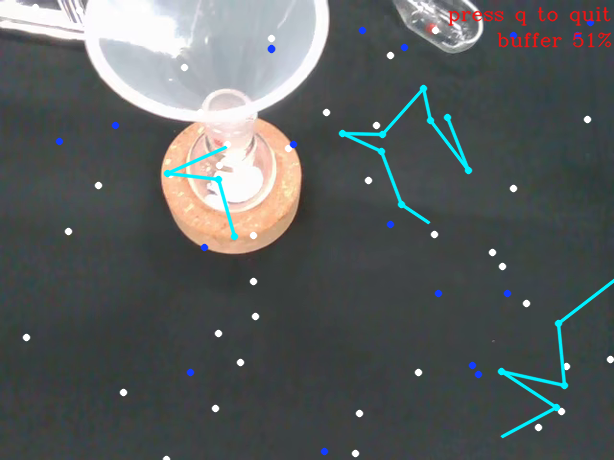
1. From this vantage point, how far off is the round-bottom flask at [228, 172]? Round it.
31cm
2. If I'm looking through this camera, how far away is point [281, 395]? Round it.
32cm
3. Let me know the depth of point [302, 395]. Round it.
32cm
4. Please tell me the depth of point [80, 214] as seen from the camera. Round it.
35cm
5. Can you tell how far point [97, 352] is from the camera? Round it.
32cm
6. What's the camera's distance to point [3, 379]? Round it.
31cm
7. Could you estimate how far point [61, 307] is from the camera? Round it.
32cm
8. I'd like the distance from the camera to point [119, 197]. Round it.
35cm
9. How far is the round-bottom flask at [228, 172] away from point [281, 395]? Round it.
12cm
